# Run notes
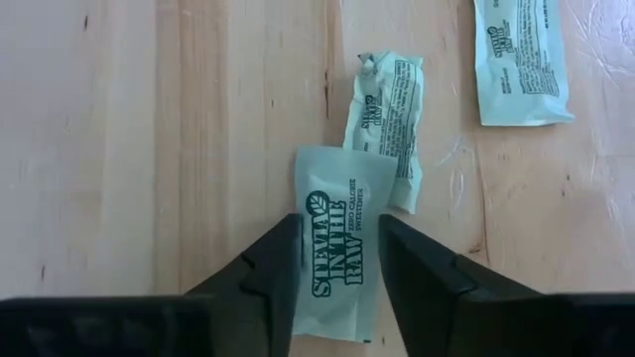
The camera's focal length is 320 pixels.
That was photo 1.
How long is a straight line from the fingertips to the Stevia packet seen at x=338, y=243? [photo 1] 0.007 m.
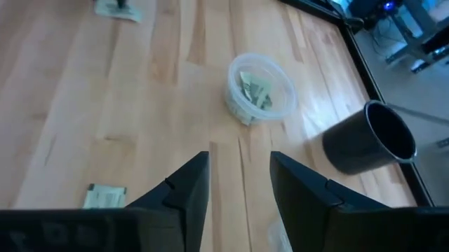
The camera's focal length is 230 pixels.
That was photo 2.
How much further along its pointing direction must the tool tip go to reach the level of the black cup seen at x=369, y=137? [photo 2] 0.187 m.
